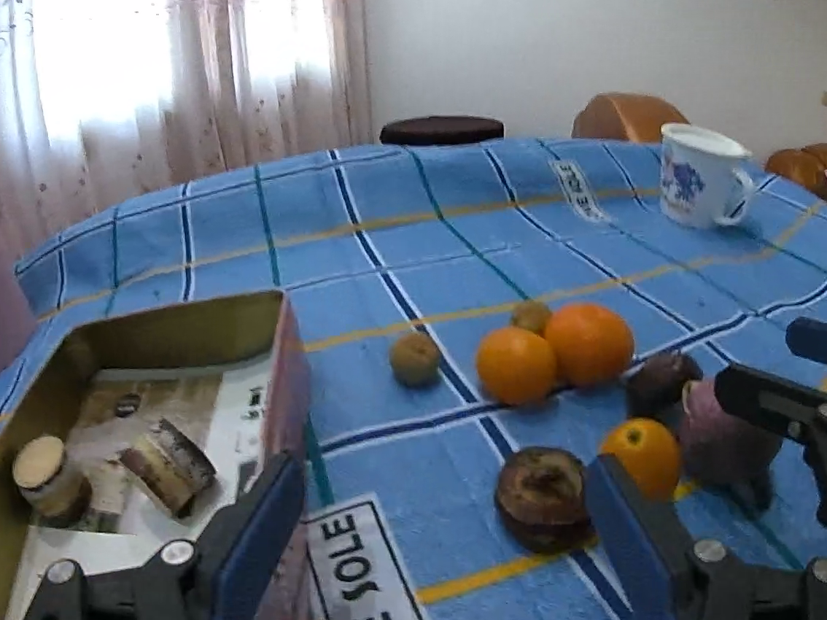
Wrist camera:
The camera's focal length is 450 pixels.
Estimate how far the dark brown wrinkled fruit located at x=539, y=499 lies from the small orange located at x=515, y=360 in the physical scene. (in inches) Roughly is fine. 3
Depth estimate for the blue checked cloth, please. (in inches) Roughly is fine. 14
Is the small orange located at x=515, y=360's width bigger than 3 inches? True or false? False
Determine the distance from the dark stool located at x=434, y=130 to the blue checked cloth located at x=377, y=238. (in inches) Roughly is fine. 69
